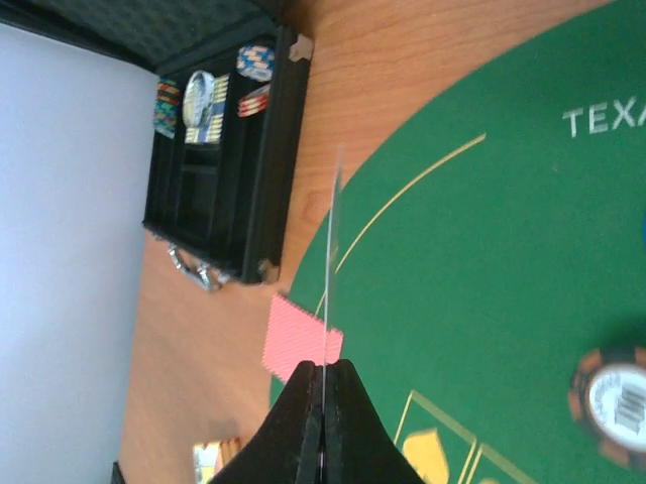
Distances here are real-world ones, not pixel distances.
How far from point (322, 171) is point (510, 99)? No need to be exact.
They're about 143 millimetres apart.

How far from the camera would you say point (355, 203) is? No need to be exact.
Close to 267 millimetres.

Need to know the nearer one: point (504, 255) or point (322, 171).
It's point (504, 255).

Next, the distance between point (613, 286) and point (419, 268). No need to be exact.
Around 93 millimetres, point to point.

Please report the distance between the lens and point (210, 240). No need to be exact.
That's 385 millimetres.

Point (419, 268) and point (510, 99): which of them is farther from the lens?
It's point (419, 268).

